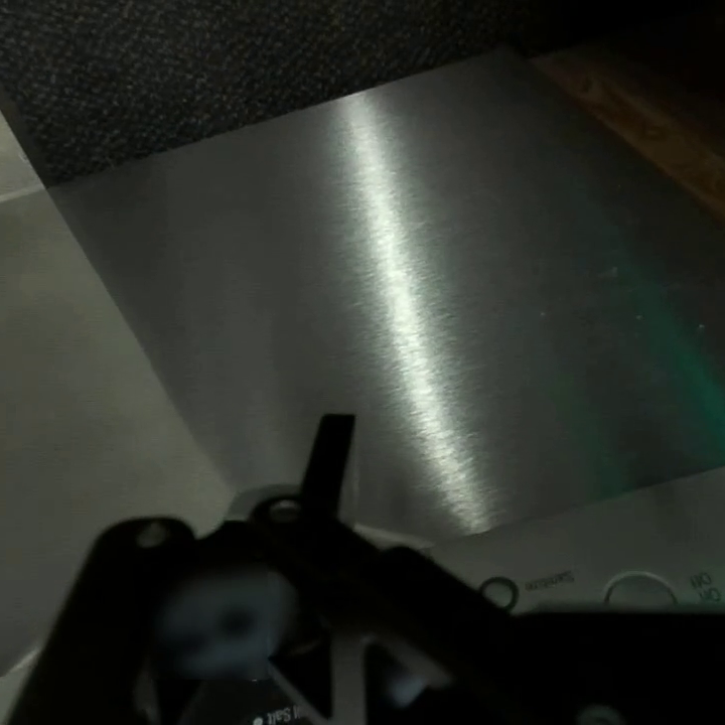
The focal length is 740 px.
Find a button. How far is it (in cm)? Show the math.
Position in the image: (638, 590)
Opposite edges: (607, 589), (671, 589)
Size in the image = 671 - 607 = 64 px
Physical size ≈ 1.9 cm
Distance = focal length * physical size / size in the image = 740 * 1.9 / 64 = 22.0 cm
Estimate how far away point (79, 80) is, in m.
0.807
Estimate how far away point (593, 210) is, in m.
0.453
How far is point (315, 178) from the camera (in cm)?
61.0
